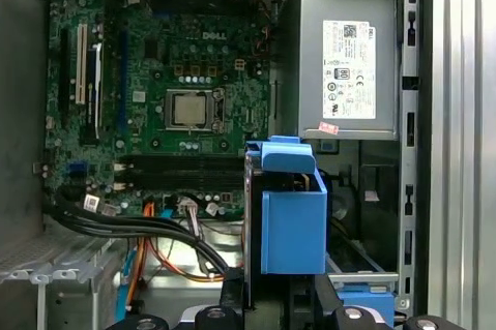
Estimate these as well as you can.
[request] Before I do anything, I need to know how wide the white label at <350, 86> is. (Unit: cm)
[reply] My estimate is 4.2 centimeters.
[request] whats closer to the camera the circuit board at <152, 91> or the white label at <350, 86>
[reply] The white label is closer.
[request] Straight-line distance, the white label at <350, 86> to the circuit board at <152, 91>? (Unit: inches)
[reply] Roughly 8.9 inches.
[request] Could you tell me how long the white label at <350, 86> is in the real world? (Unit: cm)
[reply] It's 7.6 centimeters long.
